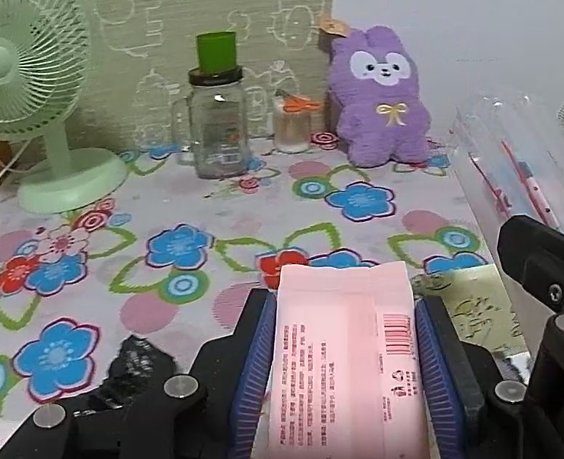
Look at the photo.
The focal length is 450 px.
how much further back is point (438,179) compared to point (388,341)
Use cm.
45.5
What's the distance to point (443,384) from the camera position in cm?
8.1
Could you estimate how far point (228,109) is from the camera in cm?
54.9
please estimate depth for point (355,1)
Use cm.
62.3
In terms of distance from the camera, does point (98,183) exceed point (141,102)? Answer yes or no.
no
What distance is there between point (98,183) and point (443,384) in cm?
57.0
